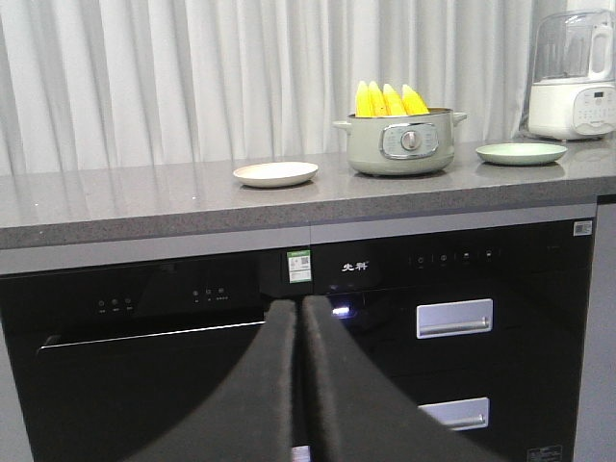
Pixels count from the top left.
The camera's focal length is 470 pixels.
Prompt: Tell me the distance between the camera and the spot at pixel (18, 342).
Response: 0.90 m.

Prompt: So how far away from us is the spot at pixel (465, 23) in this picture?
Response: 1.47 m.

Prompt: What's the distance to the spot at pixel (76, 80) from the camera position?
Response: 1.40 m.

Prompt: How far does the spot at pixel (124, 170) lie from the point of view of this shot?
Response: 1.40 m.

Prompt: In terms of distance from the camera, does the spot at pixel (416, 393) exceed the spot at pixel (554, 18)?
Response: No.

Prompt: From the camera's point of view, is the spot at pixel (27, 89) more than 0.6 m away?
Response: Yes.

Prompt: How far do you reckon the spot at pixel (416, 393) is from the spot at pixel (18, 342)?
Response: 0.80 m.

